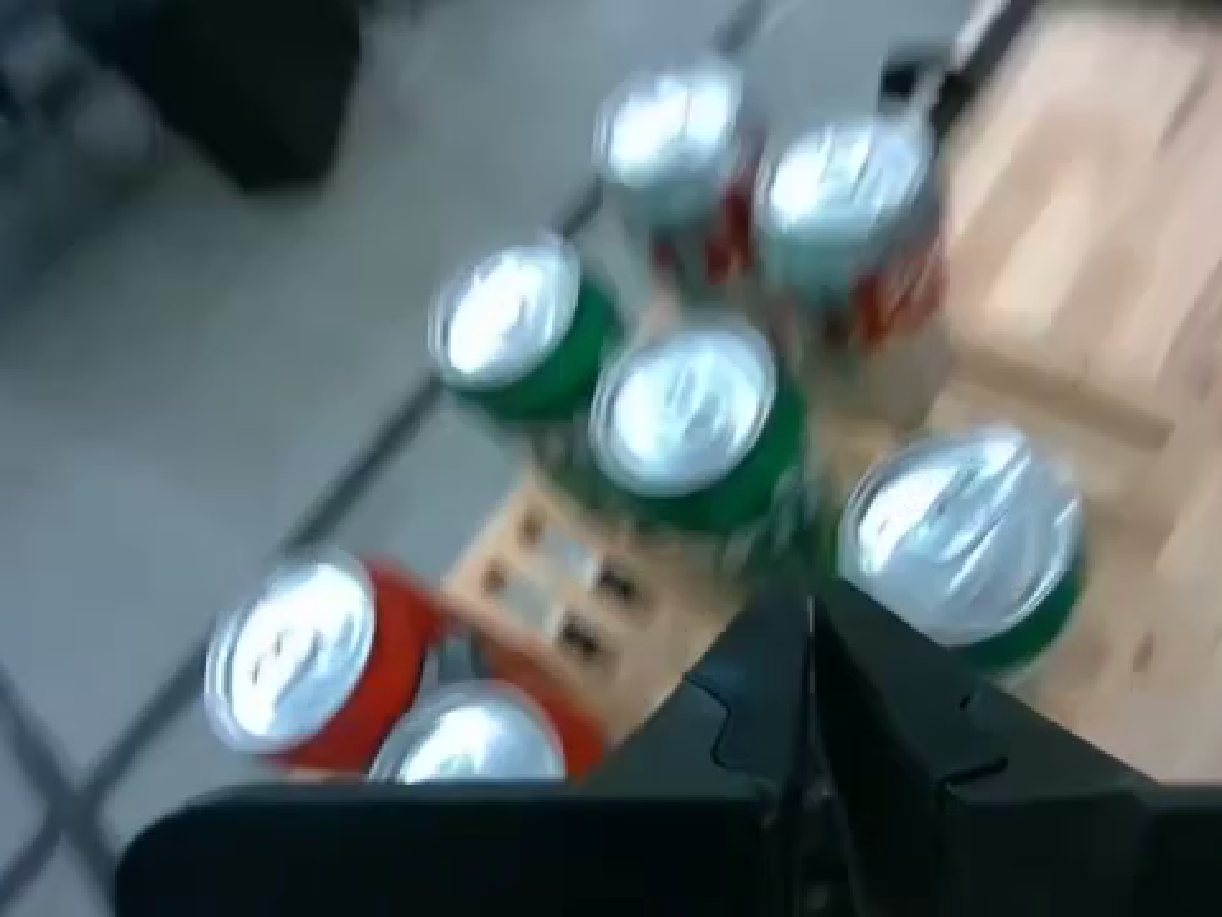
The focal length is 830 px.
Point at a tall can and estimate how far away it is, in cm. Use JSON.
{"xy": [683, 128], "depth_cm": 28.4}
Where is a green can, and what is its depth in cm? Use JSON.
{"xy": [525, 334], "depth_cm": 26.1}
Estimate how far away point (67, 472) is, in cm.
194.9
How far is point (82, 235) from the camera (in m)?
2.345
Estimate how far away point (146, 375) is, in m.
2.025
